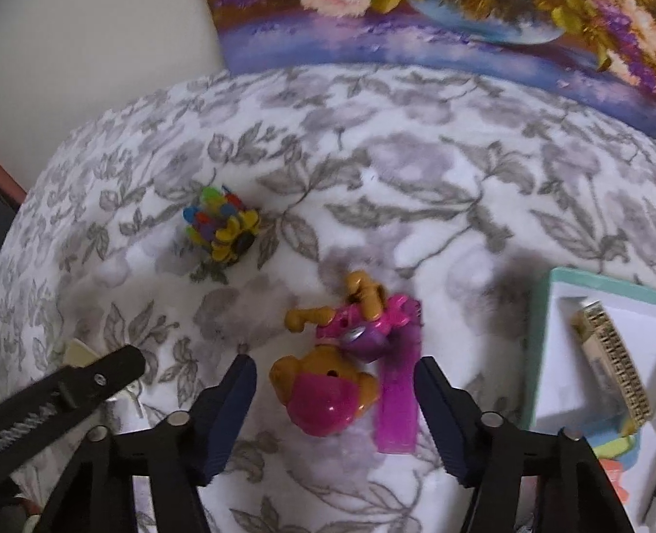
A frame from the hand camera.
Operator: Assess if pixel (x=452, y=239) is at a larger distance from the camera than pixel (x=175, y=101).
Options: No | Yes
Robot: No
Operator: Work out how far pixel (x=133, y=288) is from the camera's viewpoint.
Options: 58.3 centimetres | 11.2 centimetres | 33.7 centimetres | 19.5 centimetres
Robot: 19.5 centimetres
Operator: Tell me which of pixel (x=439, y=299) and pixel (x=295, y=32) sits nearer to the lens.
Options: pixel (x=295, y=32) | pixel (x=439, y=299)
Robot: pixel (x=439, y=299)
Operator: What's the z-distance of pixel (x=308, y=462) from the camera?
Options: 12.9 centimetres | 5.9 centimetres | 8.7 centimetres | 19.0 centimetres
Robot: 12.9 centimetres
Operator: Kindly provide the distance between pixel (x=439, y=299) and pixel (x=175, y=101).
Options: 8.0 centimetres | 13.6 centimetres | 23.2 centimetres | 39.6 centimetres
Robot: 39.6 centimetres
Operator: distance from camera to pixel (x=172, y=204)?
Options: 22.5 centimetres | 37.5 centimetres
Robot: 22.5 centimetres
